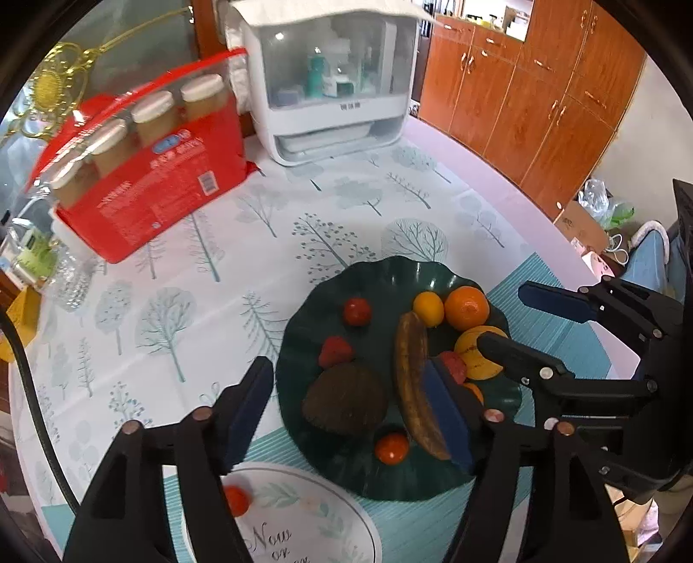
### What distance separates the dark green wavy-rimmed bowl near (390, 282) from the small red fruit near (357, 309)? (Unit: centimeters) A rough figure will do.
Approx. 5 centimeters.

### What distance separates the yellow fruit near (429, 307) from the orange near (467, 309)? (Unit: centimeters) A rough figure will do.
Approx. 4 centimeters.

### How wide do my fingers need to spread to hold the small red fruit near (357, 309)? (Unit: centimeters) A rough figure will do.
Approx. 3 centimeters.

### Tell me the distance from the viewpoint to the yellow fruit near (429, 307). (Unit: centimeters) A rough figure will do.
Approx. 25 centimeters.

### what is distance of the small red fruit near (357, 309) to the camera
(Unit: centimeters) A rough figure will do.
Approx. 25 centimeters.

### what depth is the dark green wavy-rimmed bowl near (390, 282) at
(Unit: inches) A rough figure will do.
Approx. 11 inches.

